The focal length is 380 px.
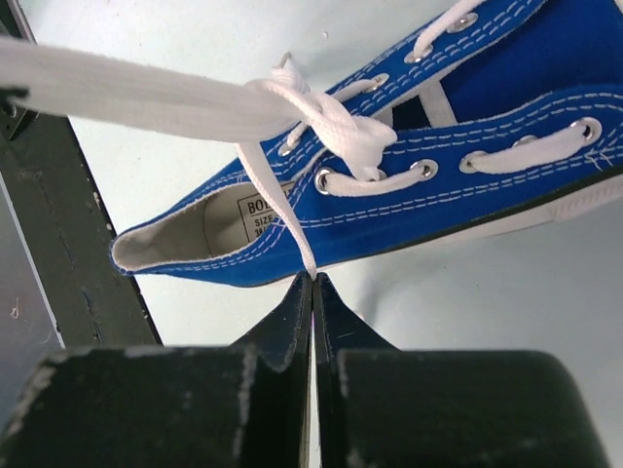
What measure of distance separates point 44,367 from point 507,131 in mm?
123

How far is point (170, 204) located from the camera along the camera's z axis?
26.5 cm

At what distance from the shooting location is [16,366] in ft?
1.31

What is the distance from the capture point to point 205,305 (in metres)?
0.26

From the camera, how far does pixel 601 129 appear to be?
113mm

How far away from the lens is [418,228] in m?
0.15

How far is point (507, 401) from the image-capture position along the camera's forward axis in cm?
3.2

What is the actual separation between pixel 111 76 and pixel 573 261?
0.17 m

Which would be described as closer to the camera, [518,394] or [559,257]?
[518,394]

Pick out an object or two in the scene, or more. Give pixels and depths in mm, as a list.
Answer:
- half knot (343, 135): 100 mm

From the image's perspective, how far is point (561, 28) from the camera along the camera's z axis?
110mm

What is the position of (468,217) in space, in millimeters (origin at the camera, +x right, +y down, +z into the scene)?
(58, -7, 143)

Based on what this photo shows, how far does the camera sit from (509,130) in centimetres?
11.4

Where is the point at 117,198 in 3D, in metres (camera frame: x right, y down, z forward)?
(-0.154, -0.029, 0.294)

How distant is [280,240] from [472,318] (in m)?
0.10

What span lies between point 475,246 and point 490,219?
0.096ft

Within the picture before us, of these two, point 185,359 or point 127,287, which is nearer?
point 185,359
